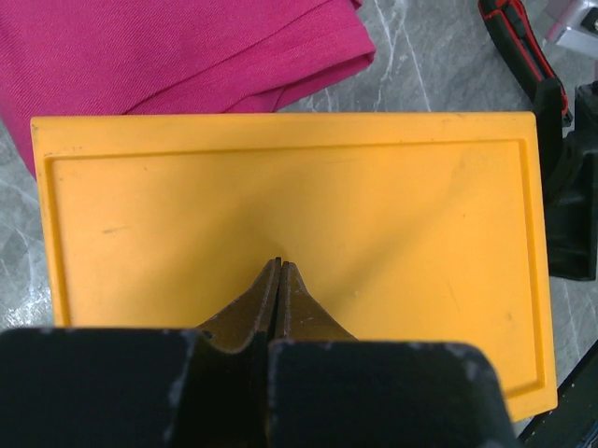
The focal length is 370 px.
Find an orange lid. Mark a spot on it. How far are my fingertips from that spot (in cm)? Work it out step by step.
Where the fingertips would meet: pixel (283, 269), depth ≈ 14.9 cm
Orange lid: pixel (290, 243), depth ≈ 15.6 cm
Forward = object depth - fingertip depth = 15.6 - 14.9 = 0.7 cm
Right of the fingertips ≈ 0.3 cm
Down from the fingertips ≈ -1.1 cm
Straight-line distance = sqrt(forward^2 + right^2 + down^2) = sqrt(0.7^2 + 0.3^2 + (-1.1)^2) = 1.3 cm
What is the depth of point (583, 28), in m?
0.19
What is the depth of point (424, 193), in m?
0.17
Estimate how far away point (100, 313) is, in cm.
13.5
